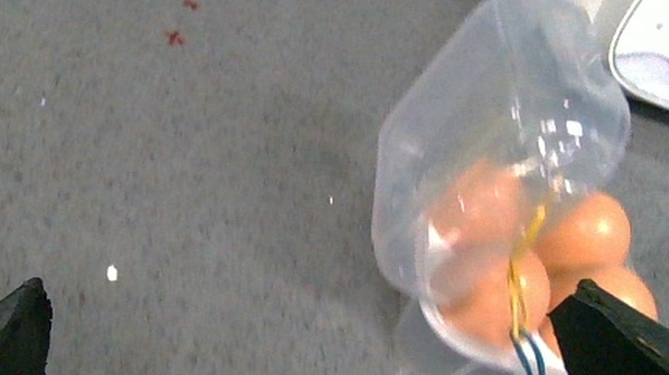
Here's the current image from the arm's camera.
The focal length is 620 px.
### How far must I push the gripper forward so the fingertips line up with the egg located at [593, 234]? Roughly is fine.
13 centimetres

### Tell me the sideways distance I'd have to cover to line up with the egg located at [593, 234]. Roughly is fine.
right by 14 centimetres

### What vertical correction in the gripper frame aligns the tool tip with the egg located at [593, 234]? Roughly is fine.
down by 8 centimetres

